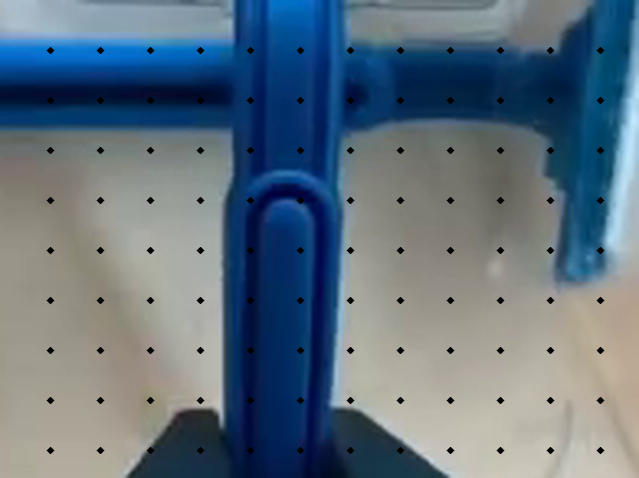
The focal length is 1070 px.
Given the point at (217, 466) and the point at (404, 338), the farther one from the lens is the point at (404, 338).
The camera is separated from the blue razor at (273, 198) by 91 millimetres.
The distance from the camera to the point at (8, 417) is 134 millimetres.
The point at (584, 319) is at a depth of 138 millimetres.
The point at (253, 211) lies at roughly 91 millimetres from the camera.
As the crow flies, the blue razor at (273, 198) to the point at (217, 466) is 23 millimetres.
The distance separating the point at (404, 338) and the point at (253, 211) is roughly 50 millimetres.
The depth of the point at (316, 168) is 94 millimetres.
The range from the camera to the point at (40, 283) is 132 millimetres.
